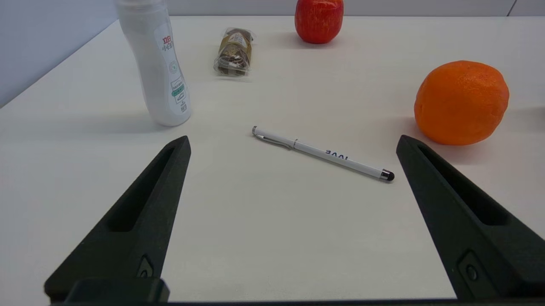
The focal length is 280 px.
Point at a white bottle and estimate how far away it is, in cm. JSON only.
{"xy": [144, 20], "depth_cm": 21.4}
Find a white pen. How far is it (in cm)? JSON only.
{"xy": [383, 174], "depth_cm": 22.8}
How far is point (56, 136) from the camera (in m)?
0.276
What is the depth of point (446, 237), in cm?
8.5
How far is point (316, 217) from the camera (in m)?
0.205
